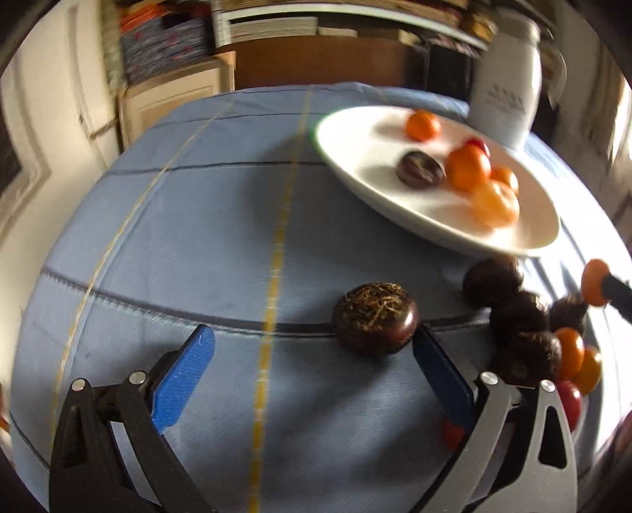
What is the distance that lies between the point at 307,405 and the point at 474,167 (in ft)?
0.702

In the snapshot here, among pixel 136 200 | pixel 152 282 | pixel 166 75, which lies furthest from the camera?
pixel 166 75

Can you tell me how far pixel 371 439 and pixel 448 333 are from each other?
0.074m

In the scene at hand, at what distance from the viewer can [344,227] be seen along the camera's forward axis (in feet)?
0.566

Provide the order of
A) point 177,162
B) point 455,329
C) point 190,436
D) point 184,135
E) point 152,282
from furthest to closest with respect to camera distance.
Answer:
point 184,135, point 177,162, point 152,282, point 455,329, point 190,436

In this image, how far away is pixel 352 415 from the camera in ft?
0.321

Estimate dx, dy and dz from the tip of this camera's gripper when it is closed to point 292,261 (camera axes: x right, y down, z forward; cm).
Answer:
(-1.2, -3.4, 2.4)

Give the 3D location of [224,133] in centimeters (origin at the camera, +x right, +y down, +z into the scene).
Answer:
(-12.2, -17.6, 28.8)

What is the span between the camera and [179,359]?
0.077 meters

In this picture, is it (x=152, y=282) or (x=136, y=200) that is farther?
(x=136, y=200)

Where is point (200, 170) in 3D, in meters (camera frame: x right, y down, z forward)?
(-0.120, -0.096, 0.228)

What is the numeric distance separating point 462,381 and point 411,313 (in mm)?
41

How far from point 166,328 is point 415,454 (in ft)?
0.503

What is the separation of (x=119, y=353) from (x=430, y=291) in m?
0.202

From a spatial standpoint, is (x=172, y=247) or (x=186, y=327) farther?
(x=172, y=247)

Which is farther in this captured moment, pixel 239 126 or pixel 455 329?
pixel 239 126

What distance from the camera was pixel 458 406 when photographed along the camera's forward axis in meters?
0.061

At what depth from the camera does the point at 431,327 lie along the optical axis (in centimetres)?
12.5

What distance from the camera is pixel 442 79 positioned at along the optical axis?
2.498ft

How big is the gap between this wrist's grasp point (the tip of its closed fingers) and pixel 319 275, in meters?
0.031

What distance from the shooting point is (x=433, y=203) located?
0.179 meters

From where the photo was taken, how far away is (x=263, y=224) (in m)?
0.175

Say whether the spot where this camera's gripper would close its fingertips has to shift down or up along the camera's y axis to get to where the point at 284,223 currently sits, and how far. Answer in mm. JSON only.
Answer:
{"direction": "up", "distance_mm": 61}

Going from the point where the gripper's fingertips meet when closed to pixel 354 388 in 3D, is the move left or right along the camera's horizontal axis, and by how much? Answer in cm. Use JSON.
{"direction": "right", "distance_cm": 2.1}

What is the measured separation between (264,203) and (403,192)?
11.5 centimetres

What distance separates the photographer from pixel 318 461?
0.273 feet

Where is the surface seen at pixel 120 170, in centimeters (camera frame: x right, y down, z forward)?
(-27.0, -12.7, 24.5)
